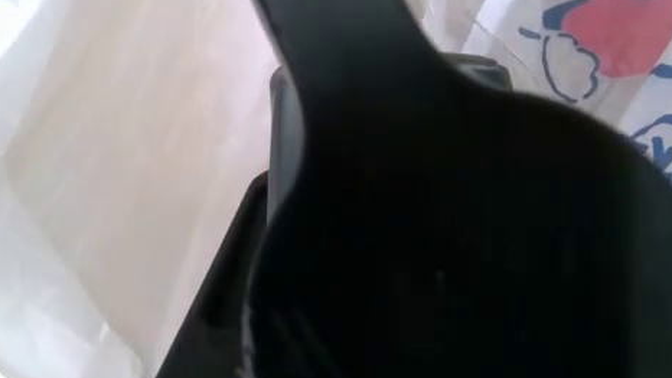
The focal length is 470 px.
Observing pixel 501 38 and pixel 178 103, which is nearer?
pixel 178 103

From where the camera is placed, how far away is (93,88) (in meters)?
0.116

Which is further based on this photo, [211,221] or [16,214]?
[211,221]

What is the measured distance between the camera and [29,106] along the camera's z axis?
109 mm

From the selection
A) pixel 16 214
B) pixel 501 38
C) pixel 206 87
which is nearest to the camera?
pixel 16 214

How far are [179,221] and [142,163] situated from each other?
2.0 cm

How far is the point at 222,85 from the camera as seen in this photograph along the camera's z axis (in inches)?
5.49

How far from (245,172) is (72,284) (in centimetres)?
5.8

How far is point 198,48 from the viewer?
131 millimetres

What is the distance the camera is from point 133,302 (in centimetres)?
13.5

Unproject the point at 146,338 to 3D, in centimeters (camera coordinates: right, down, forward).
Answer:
(-5.8, 4.5, 13.9)

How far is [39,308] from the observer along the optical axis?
122 millimetres

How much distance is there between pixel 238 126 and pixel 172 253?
4.3cm

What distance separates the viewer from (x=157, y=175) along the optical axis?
0.134 metres

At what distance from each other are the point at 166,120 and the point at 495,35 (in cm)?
11.5

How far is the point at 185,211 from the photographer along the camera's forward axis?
0.458ft

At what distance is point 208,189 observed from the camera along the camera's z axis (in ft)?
0.467

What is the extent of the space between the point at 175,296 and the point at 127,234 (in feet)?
0.081

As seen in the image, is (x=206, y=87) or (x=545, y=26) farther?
(x=545, y=26)

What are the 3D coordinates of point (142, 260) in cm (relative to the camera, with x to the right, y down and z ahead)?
(-5.7, 2.1, 13.5)

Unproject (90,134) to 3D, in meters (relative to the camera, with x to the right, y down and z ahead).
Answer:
(-0.064, -0.014, 0.119)

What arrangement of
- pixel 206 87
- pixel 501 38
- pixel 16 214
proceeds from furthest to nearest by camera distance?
pixel 501 38 → pixel 206 87 → pixel 16 214

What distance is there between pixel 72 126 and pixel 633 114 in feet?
0.512
